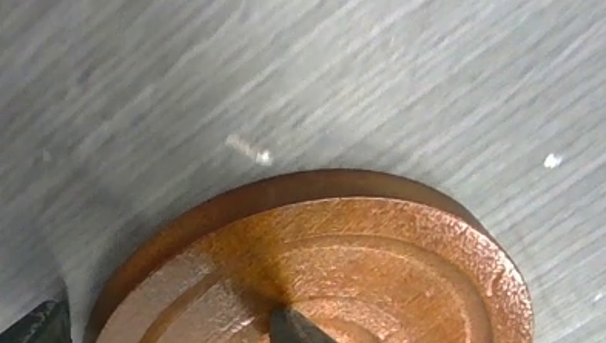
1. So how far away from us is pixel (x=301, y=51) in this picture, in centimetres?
Close to 12.9 centimetres.
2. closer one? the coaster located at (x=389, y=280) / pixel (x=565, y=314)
I'd say the coaster located at (x=389, y=280).
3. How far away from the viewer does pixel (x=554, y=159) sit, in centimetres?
Its depth is about 15.8 centimetres.
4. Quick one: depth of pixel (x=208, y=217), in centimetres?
13.8 centimetres, roughly.
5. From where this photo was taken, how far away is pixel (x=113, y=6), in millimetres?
115 millimetres from the camera.
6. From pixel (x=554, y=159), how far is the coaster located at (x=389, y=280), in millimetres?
Around 44 millimetres, point to point.
